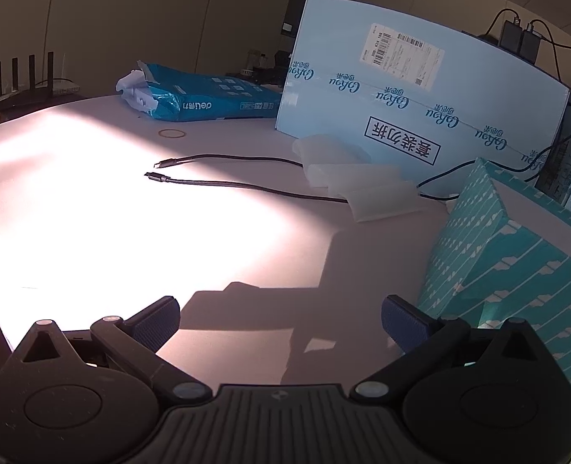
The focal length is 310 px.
Operator: Pixel x=216, y=288 or pixel x=114, y=119, which one's closer?
Robot: pixel x=216, y=288
Operator: how far is pixel x=129, y=355 from the blue paper pack at x=214, y=98 in real life
[cm]
Robot: 54.3
Operator: How far back from the lens is pixel x=76, y=412 in cm?
Robot: 4.5
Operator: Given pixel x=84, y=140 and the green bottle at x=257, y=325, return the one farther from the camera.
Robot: green bottle not found
